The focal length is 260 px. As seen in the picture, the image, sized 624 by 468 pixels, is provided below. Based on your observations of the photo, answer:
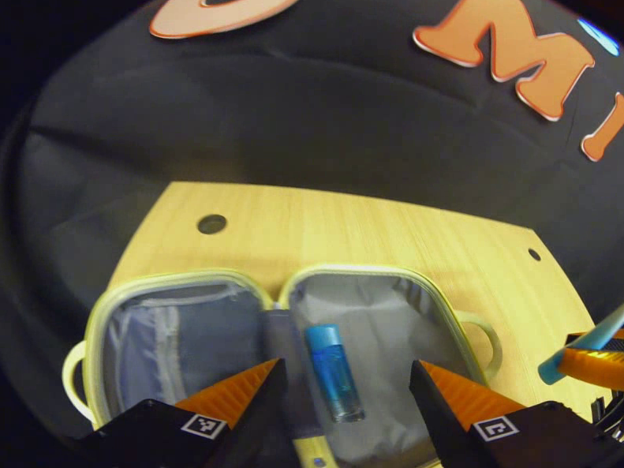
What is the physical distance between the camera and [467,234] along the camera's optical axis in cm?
58.6

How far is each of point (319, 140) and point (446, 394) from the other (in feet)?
1.47

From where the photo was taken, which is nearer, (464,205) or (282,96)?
(282,96)

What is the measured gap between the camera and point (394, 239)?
0.53 m

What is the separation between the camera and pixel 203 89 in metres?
0.35

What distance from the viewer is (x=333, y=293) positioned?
0.35 meters

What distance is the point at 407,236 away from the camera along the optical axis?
1.778 feet

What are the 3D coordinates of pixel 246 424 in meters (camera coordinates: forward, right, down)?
(0.071, -0.031, 0.083)

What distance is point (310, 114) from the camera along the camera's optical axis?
38.9cm

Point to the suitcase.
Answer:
(294,365)

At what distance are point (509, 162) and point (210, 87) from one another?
2.089ft

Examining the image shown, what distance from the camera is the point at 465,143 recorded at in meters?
0.40

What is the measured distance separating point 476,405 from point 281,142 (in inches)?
18.91

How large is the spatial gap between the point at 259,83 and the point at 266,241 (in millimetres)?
324

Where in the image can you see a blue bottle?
[334, 372]

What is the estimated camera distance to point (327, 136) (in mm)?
425

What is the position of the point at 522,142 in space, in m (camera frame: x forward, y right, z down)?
(0.374, 0.442, -0.249)

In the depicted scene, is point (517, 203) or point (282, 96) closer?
point (282, 96)

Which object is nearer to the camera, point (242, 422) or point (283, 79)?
point (242, 422)

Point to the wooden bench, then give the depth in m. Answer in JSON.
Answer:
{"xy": [352, 222], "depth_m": 0.549}
